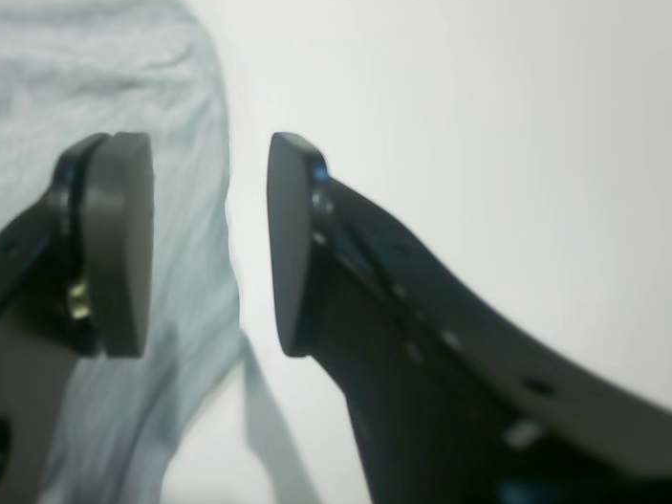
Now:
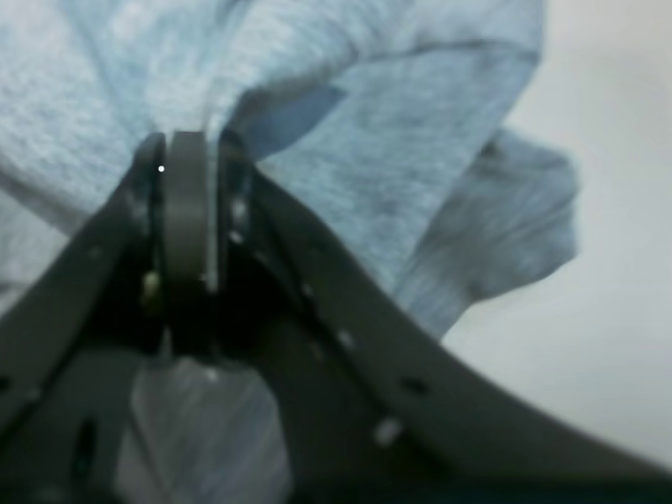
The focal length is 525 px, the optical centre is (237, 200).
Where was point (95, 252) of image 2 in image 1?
on the gripper
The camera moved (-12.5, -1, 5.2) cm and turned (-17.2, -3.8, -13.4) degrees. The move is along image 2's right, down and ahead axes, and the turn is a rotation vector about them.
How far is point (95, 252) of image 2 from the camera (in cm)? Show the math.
In image 1: it moves with the camera, so can't triangulate
Estimated depth ≈ 8.2 cm
